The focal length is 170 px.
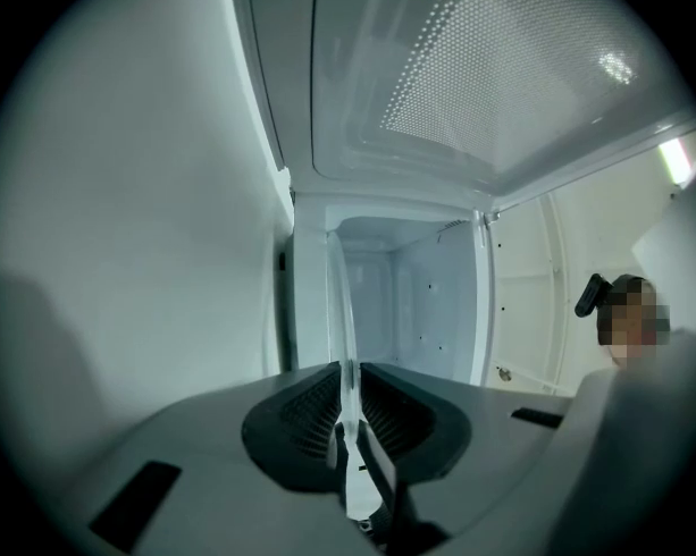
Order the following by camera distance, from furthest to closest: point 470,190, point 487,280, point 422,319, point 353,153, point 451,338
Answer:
point 422,319 > point 451,338 > point 487,280 > point 470,190 > point 353,153

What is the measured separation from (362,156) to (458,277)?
201 mm

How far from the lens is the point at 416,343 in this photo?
356 mm

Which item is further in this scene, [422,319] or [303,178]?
[422,319]

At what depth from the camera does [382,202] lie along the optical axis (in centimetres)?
15.1

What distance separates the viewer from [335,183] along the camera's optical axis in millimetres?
124

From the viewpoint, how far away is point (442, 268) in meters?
0.256

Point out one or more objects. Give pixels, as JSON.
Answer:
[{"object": "plate", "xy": [340, 327]}]

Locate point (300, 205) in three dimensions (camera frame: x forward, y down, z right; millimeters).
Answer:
(147, -66, -44)

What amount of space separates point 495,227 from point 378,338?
35.9 cm

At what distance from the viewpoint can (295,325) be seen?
149 mm

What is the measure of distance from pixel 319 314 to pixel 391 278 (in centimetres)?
31.3

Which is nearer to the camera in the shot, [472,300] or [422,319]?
[472,300]

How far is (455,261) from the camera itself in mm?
217

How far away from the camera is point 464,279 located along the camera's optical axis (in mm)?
199

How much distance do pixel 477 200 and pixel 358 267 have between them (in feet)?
1.003

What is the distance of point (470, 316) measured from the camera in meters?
0.185

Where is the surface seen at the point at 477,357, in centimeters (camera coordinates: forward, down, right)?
(17.0, 10.1, 16.0)
